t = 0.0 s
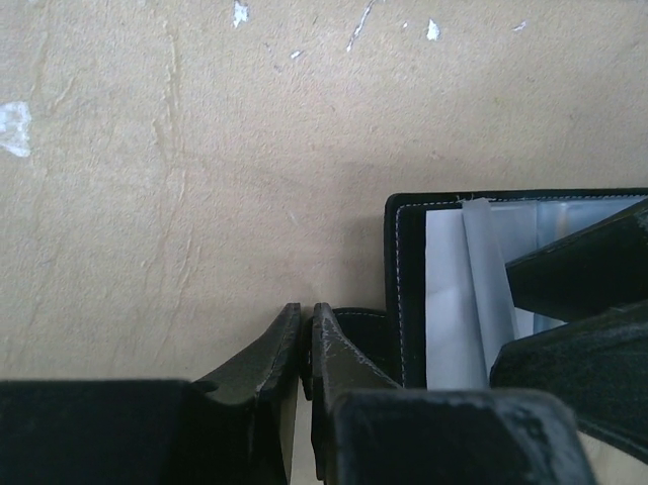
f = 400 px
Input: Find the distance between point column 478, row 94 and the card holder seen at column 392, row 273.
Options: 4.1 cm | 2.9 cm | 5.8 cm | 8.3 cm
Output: 8.3 cm
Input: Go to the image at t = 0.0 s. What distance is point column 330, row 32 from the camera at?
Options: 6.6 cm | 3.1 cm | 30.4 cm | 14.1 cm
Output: 14.1 cm
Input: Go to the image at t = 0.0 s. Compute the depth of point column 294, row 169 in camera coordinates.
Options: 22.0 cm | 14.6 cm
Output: 14.6 cm
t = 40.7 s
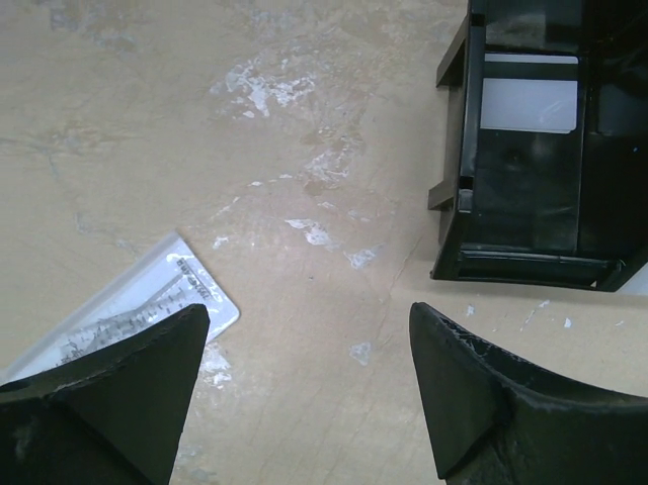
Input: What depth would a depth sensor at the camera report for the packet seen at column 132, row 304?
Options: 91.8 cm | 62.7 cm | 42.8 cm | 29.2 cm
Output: 29.2 cm
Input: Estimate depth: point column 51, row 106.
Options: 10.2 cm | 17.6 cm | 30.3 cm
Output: 30.3 cm
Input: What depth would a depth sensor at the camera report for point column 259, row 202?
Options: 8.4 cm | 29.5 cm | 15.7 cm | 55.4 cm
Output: 29.5 cm
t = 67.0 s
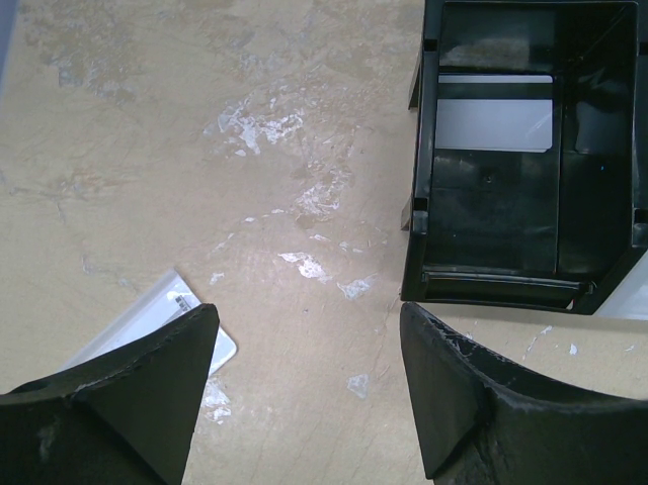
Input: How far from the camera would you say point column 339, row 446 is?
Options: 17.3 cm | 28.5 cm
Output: 28.5 cm
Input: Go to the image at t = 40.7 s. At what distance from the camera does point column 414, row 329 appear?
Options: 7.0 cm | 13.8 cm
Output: 13.8 cm
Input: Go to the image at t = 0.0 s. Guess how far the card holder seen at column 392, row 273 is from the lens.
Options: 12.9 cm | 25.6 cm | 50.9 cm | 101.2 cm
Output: 12.9 cm
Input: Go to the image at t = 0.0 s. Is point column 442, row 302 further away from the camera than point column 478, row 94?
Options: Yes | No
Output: No
